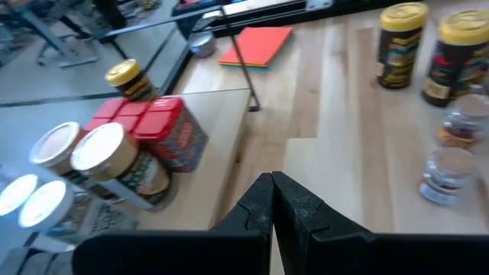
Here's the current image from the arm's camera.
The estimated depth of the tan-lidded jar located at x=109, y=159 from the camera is 23.3 centimeters.
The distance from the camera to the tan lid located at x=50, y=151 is 26.8 centimeters.
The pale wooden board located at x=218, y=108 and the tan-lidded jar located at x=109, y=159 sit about 19.7 centimeters from each other.
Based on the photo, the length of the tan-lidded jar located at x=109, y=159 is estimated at 10.5 centimeters.
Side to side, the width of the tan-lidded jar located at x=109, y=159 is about 5.7 centimeters.
